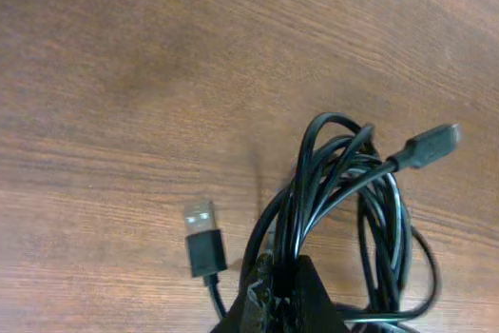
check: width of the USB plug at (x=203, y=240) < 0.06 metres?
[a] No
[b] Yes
b

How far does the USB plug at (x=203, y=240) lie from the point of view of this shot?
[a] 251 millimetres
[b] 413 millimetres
a

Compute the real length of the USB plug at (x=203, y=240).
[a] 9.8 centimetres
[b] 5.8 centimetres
b

